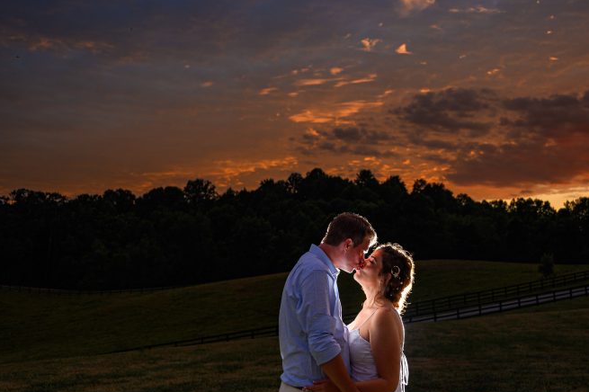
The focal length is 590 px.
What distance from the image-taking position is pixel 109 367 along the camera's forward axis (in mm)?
20716

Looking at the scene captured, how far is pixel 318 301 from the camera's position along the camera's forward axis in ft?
14.3

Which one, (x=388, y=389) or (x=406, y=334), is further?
(x=406, y=334)

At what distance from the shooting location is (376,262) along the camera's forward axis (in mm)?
4884

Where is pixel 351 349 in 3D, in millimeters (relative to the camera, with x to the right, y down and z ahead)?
(466, 1247, 4808)

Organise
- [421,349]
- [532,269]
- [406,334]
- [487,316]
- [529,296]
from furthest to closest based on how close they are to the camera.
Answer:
[532,269], [529,296], [487,316], [406,334], [421,349]

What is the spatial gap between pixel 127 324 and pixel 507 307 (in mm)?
31587

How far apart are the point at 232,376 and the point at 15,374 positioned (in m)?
7.55

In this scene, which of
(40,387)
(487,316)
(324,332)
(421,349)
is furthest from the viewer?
(487,316)

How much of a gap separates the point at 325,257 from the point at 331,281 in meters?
0.19

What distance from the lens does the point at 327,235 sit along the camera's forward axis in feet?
15.1

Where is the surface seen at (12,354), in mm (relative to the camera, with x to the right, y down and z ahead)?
(-18970, 10727, 41936)

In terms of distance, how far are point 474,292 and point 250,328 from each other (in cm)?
2041

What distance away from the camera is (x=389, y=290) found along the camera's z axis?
15.6 feet

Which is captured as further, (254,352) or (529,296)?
(529,296)

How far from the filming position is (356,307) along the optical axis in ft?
171

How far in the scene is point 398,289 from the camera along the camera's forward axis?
476 cm

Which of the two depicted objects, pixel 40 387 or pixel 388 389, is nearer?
pixel 388 389

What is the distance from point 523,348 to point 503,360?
3.09 m

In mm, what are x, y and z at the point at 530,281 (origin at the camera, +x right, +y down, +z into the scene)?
(23818, 8739, 58149)

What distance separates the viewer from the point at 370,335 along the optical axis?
473cm

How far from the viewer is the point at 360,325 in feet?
16.5

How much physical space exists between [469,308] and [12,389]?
31.7 metres
